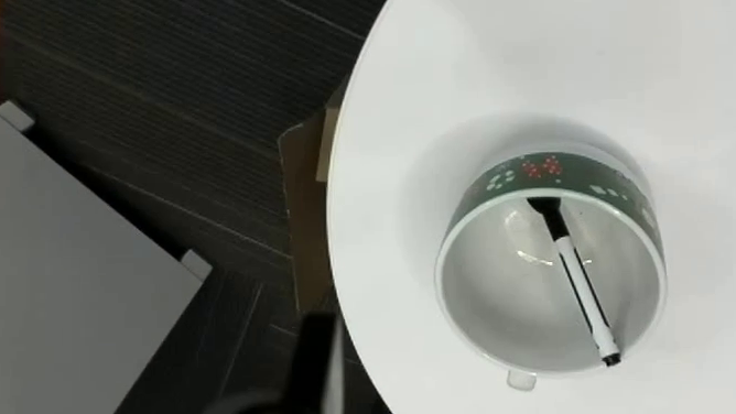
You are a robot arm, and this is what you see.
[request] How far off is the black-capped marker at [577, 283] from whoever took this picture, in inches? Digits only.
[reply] 17.3
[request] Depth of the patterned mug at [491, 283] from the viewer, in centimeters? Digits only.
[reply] 48.3
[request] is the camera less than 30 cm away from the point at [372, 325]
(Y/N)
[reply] N
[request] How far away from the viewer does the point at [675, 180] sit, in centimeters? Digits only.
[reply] 46.7
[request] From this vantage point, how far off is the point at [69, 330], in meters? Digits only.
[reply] 1.318
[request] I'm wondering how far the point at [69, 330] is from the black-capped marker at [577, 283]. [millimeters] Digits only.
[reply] 1073
